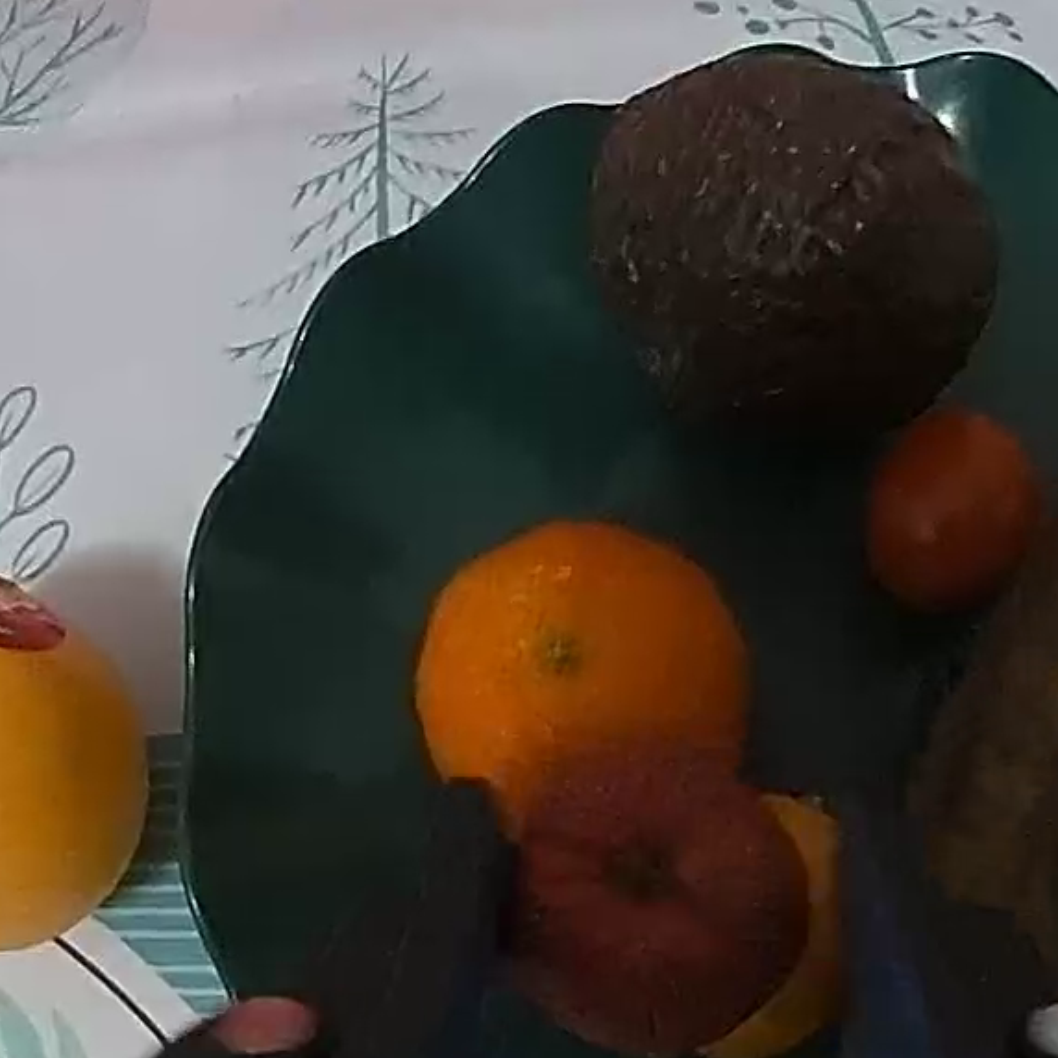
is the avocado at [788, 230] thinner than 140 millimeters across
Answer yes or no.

yes

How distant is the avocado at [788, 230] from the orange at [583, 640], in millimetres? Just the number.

62

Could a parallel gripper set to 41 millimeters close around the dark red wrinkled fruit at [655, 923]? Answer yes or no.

yes

